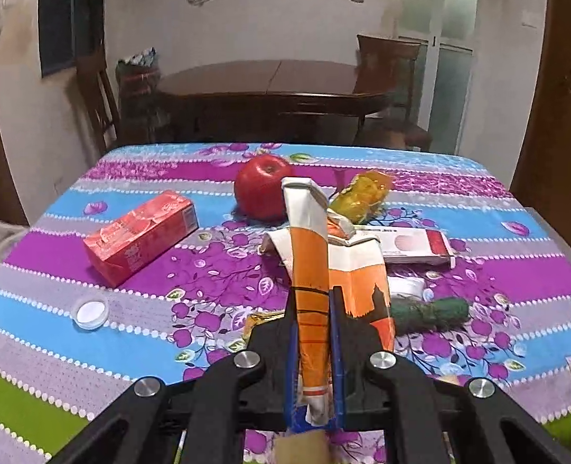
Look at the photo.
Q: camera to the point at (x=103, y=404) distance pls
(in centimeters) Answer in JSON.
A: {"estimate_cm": 18.2}
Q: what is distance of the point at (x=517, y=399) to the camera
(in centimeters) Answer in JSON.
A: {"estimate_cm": 17.4}
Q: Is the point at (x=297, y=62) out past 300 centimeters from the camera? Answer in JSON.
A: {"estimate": false}
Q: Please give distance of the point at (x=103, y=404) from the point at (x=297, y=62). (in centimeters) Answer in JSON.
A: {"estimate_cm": 184.5}
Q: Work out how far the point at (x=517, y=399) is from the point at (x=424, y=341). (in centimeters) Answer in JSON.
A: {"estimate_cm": 9.6}
